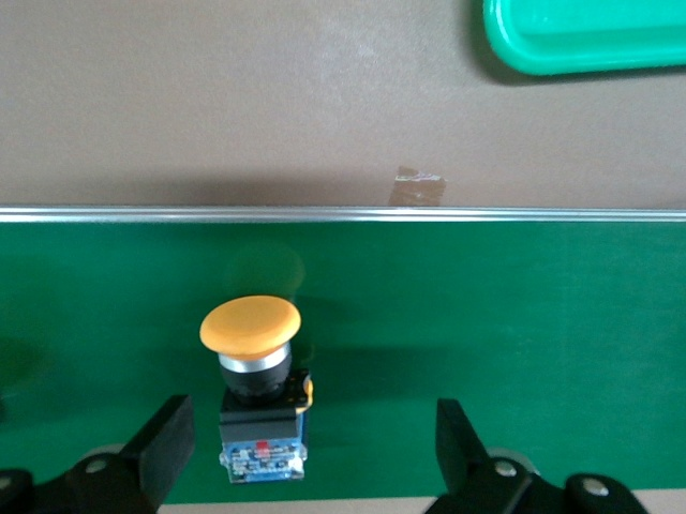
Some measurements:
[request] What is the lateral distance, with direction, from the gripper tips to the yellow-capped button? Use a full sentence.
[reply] The lateral offset of the yellow-capped button from the gripper fingertips is 2.7 cm left.
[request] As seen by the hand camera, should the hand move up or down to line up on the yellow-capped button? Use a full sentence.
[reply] In image space, the end effector points at the yellow-capped button after moving up.
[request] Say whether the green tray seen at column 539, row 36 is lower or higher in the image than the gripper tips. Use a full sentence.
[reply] In the image, the green tray seen at column 539, row 36 appears higher than the gripper tips.
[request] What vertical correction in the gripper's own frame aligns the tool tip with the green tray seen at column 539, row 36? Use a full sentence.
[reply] In the tool frame, the vertical correction needed to align with the green tray seen at column 539, row 36 is 16.7 cm up.
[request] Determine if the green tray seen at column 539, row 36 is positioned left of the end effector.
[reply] no
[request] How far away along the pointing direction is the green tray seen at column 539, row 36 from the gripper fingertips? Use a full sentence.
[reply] Measured along the approach axis, the fingertips are short of the green tray seen at column 539, row 36 by 6.5 cm.
